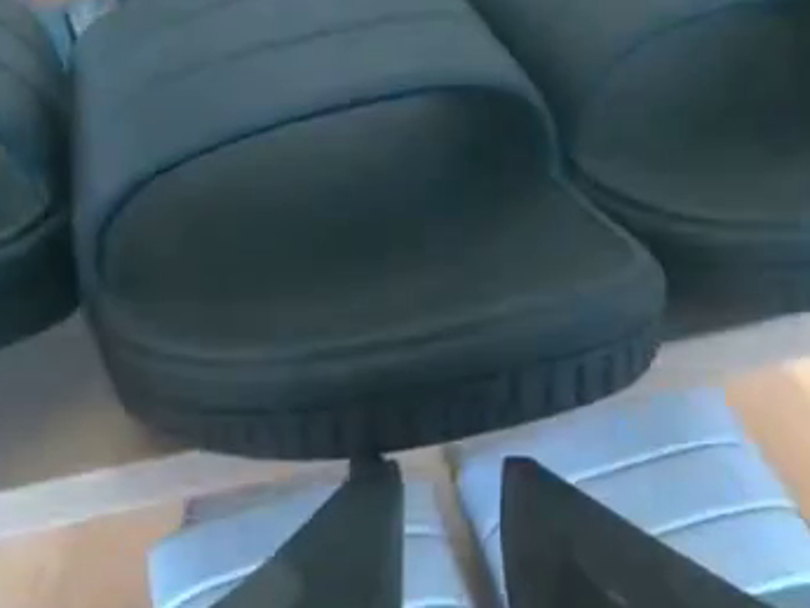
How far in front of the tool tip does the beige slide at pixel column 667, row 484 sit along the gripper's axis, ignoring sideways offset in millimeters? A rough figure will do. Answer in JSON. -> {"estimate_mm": 107}
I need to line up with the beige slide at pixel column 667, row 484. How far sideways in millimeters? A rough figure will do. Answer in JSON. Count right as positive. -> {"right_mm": 74}
